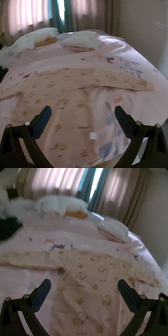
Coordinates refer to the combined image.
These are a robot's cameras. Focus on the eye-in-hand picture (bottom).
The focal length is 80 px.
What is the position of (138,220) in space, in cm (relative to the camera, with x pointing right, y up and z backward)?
(109.6, 65.4, -126.8)

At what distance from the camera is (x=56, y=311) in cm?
16.8

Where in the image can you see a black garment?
(1,228)

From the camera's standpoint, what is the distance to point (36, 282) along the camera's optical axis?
8.75 inches

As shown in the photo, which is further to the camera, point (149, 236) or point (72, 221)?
point (149, 236)

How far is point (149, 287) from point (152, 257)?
57.1cm

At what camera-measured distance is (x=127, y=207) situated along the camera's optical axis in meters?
1.236

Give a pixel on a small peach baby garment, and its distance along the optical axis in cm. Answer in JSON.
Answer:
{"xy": [88, 279], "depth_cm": 29.2}

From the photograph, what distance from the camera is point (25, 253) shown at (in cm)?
30.2

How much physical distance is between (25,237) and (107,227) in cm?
60.2

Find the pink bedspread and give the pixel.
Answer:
[17,284]

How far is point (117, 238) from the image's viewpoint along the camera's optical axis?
0.599 meters

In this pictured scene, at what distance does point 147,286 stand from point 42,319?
526mm

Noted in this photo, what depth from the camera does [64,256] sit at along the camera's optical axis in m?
0.362

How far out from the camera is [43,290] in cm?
8.4

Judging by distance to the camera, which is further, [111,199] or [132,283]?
[111,199]

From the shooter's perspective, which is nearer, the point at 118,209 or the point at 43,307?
the point at 43,307

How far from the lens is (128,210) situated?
128.6 centimetres

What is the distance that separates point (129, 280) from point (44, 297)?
378mm

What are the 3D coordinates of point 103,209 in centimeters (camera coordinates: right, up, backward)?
(34.1, 75.2, -125.5)
